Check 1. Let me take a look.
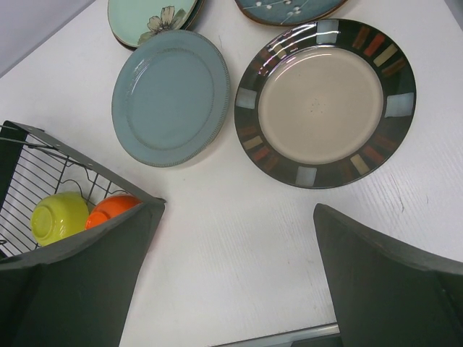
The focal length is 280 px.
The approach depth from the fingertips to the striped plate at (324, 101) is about 9.2 inches.
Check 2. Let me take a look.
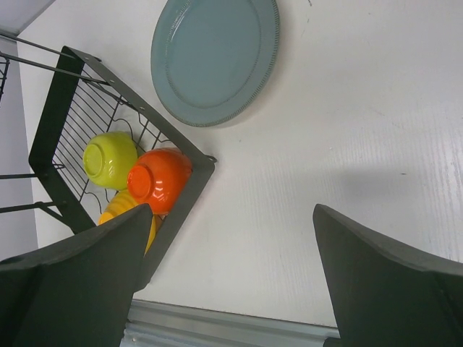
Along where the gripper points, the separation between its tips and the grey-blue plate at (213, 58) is 12.1 inches.
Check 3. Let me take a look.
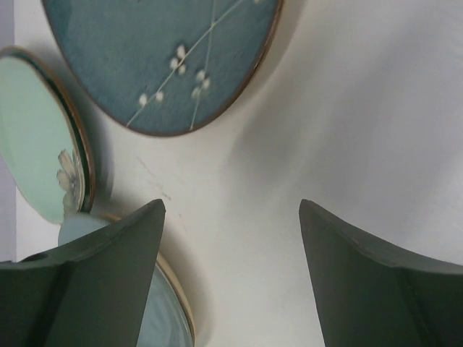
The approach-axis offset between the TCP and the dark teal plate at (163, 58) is 4.8 inches.
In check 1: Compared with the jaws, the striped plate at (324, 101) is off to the right.
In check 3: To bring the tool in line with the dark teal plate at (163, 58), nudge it left.
